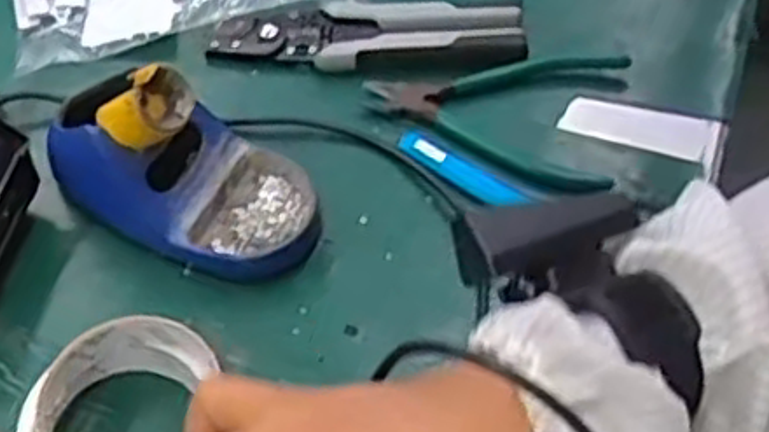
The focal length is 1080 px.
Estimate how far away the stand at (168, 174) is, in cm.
57.8
